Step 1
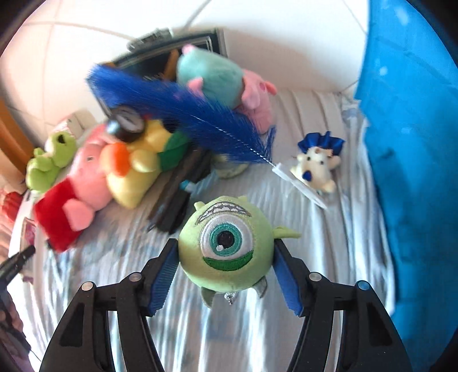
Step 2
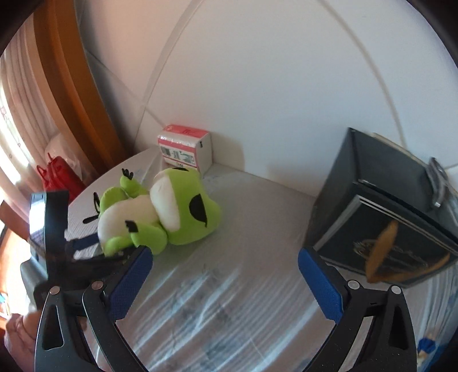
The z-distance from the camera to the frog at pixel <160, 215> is 21.7 centimetres.
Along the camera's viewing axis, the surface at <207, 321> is 20.4 centimetres out.
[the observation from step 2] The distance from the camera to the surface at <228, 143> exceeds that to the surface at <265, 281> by 9.4 centimetres.
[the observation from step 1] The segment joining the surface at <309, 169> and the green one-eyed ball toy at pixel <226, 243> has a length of 16.0 centimetres.
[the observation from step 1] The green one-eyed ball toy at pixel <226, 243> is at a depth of 9.6 centimetres.
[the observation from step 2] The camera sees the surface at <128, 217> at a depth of 20.9 centimetres.
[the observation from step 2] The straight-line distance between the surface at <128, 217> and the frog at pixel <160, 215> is 4.5 centimetres.
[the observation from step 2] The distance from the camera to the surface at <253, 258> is 26.0 centimetres.
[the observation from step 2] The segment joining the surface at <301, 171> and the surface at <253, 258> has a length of 17.1 centimetres.
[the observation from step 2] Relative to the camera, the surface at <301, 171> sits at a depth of 29.2 centimetres.
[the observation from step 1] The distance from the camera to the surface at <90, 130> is 42.4 centimetres.
